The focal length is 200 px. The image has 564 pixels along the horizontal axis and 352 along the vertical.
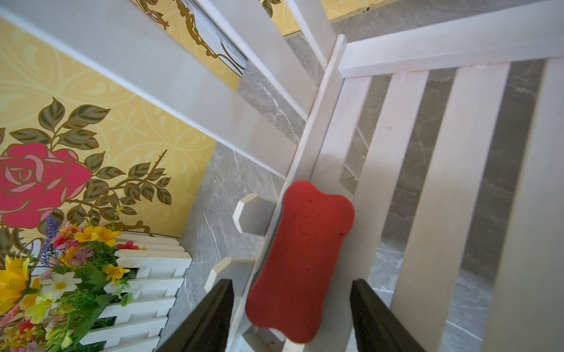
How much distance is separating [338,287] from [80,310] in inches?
14.32

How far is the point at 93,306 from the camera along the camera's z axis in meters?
0.279

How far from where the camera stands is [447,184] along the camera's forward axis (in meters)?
0.093

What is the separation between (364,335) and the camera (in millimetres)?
79

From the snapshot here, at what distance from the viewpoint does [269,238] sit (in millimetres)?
119

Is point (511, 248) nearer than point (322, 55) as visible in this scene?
Yes

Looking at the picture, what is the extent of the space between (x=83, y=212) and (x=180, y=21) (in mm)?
408

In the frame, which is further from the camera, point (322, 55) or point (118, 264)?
point (118, 264)

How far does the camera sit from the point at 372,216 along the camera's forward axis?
0.355ft

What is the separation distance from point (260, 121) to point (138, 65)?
2.12 inches

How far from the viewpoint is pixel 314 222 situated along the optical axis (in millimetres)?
103

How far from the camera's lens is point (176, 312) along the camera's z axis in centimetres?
37.6

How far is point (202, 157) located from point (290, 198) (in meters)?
0.470

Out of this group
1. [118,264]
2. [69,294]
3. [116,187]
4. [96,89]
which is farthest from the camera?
[116,187]

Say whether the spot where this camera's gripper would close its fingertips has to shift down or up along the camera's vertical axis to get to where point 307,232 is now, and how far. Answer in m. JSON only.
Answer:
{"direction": "up", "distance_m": 0.024}

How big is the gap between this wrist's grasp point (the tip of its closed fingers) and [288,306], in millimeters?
9

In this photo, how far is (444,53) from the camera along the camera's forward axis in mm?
105

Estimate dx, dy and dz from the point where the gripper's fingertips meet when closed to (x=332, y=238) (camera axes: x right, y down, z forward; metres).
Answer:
(0.022, -0.021, 0.007)

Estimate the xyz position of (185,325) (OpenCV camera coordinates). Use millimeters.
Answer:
(-34, 46, 66)

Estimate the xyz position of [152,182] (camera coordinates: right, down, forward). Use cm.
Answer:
(-29.8, 1.0, 43.5)

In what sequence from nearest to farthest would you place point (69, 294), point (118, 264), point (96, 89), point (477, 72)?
point (477, 72) → point (69, 294) → point (118, 264) → point (96, 89)

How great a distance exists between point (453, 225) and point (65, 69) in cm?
51.8

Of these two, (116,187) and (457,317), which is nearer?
(457,317)

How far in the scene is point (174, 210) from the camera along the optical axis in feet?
1.570

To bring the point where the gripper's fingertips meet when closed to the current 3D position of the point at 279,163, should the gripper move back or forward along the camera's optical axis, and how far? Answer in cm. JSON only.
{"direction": "forward", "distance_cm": 2.6}

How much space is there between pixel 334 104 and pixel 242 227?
3.94 inches

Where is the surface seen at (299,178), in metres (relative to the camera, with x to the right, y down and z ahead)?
(0.008, 0.001, 0.129)
